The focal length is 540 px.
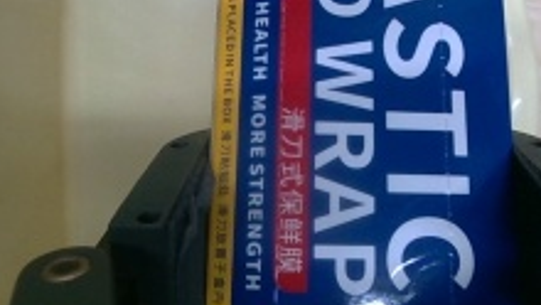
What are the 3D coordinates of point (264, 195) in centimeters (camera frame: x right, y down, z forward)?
(-0.1, 0.7, 8.9)

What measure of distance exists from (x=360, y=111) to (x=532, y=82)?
0.064m

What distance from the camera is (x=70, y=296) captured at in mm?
63

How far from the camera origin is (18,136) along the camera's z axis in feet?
0.694

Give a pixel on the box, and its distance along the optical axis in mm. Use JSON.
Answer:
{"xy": [370, 146], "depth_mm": 90}

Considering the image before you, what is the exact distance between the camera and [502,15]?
0.097 m

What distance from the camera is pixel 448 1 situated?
0.317 ft

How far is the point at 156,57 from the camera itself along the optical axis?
0.268 m

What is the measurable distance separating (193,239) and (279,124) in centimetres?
2.4

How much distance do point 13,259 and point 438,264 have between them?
17.5 centimetres

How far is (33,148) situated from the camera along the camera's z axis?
0.746 feet

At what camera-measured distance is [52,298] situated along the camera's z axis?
0.063 m

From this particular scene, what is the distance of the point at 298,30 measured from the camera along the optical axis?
0.094m

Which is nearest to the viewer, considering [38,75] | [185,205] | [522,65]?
[185,205]

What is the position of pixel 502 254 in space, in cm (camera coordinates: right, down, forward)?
(3.9, 1.7, 8.8)

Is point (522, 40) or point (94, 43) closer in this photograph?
point (522, 40)

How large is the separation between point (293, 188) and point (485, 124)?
0.036 metres

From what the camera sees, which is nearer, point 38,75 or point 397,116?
point 397,116
